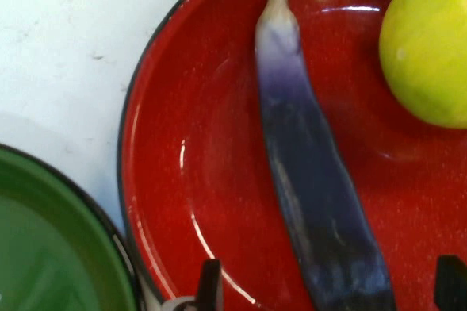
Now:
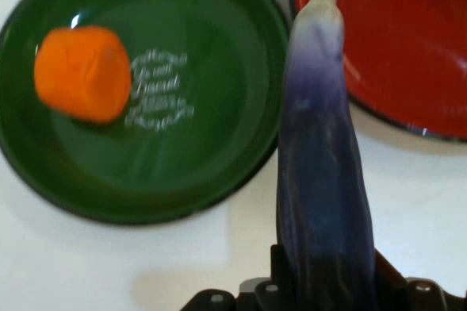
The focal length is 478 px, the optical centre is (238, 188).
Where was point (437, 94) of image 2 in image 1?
hidden
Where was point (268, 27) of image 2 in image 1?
[103, 260]
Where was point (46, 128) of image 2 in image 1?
out of view
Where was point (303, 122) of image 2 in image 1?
moved
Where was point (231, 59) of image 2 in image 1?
[64, 295]
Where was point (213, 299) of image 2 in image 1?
on the gripper
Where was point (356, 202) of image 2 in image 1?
moved
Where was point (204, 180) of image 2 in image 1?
out of view
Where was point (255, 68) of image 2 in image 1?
[99, 309]
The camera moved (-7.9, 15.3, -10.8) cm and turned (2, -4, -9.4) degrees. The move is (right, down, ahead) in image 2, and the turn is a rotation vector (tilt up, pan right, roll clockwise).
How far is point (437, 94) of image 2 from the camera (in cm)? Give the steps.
Match in image 1: hidden, so can't triangulate
Depth by eye ≈ 35.7 cm
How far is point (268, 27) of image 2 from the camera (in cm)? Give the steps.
Match in image 1: (103, 260)
Lens distortion: small
Corrected for the turn = (103, 260) rotated by (-2, 4, 9.4) degrees = (127, 256)
Shift in y = 256 − 27 = 229 px
Pixels from centre = 256 − 188 = 68 px
Depth = (focal length × move down − pixels from centre × move ahead) / shift = (478 × 15.3 − 68 × (-10.8)) / 229 = (7313.4 − (-734.4)) / 229 = 8047.8 / 229 = 35.1 cm
